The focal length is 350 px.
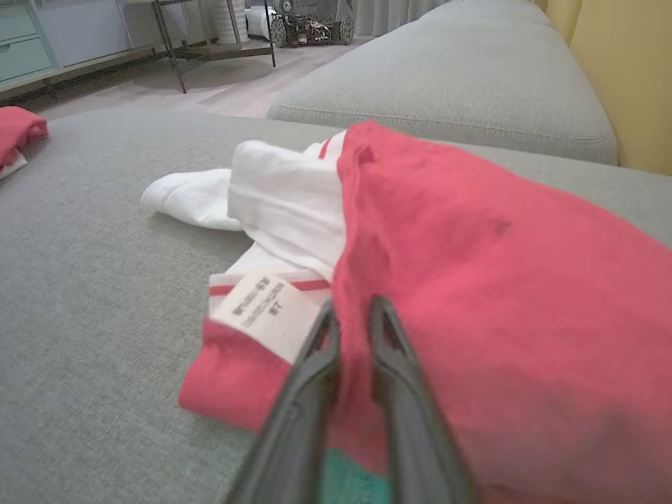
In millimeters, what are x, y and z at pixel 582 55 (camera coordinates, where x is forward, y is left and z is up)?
(904, -653, 523)

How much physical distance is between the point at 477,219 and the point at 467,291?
0.080ft

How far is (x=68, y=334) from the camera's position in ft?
0.530

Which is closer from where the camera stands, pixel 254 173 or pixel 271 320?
pixel 271 320

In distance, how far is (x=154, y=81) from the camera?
2218mm

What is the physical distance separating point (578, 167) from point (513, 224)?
235 millimetres

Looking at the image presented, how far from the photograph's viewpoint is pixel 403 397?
65mm

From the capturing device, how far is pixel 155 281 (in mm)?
182

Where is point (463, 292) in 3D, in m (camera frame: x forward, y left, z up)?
(0.094, -0.036, -0.011)

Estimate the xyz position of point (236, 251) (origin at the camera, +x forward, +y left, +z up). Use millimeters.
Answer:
(194, 55, 0)

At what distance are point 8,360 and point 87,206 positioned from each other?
12.7 cm

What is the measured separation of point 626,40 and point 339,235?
78.8 cm

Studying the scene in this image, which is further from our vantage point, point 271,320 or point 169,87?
point 169,87

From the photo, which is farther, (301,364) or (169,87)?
(169,87)

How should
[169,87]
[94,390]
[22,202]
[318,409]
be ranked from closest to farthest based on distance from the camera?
[318,409]
[94,390]
[22,202]
[169,87]

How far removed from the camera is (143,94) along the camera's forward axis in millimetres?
1989

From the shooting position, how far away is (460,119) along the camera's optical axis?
0.493m

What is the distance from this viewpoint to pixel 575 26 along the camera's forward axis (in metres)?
1.185

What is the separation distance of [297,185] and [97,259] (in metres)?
0.136

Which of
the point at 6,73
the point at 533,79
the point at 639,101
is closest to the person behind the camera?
the point at 639,101

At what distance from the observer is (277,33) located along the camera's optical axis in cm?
297.0

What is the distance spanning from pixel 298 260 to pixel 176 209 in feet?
0.350

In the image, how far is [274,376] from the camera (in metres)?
0.117
